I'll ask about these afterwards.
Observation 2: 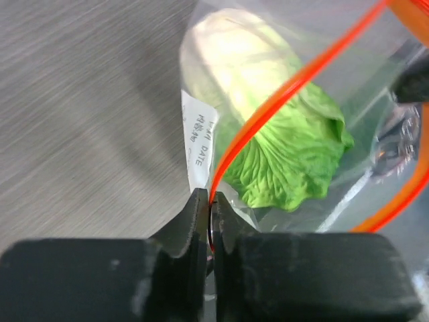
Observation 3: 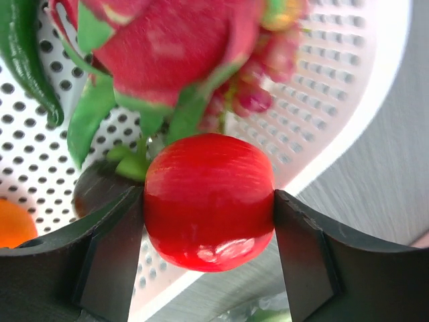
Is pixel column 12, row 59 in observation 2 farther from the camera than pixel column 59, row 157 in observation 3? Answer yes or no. Yes.
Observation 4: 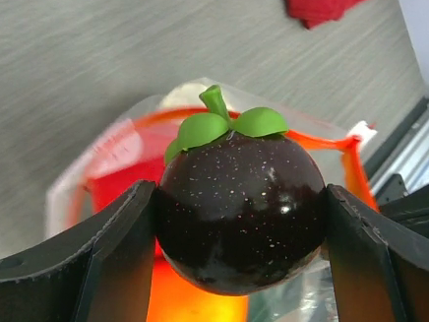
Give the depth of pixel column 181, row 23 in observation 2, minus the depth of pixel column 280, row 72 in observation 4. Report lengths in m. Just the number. -0.090
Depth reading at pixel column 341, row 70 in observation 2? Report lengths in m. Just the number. 0.488
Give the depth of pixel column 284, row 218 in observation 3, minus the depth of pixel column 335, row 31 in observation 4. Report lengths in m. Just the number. -0.363
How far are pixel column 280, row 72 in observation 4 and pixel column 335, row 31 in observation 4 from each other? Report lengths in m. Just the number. 0.116
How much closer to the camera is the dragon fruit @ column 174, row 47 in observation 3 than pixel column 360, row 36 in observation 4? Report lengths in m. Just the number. 0.414
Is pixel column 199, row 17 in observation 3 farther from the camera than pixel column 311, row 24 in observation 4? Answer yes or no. No.
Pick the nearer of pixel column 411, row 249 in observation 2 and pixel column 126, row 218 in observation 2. pixel column 126, row 218 in observation 2
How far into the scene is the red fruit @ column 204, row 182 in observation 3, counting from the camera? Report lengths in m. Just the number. 0.118
